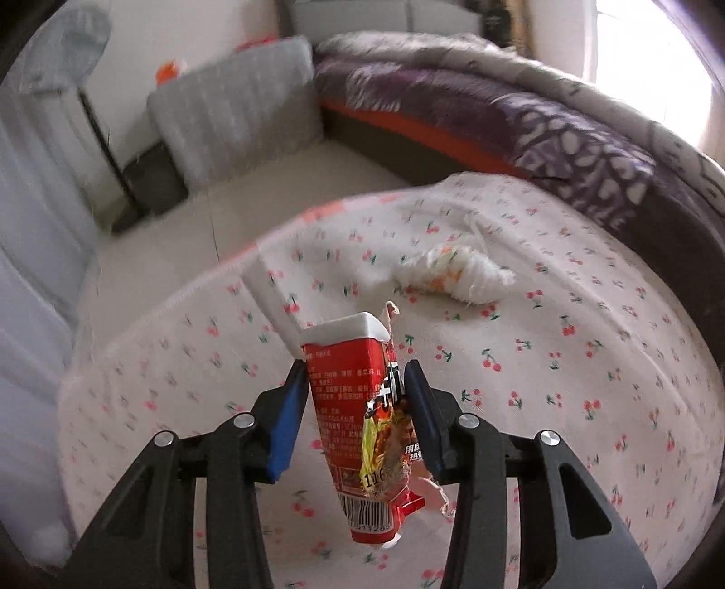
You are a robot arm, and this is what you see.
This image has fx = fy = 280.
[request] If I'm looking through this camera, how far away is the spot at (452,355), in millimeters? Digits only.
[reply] 175
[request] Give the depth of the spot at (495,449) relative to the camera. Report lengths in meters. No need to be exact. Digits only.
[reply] 0.06
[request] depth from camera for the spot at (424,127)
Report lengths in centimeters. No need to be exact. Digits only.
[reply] 53
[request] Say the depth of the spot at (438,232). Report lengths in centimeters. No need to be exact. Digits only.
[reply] 25
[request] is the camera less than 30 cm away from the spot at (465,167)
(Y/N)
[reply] N
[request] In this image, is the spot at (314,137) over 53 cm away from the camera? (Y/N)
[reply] Y
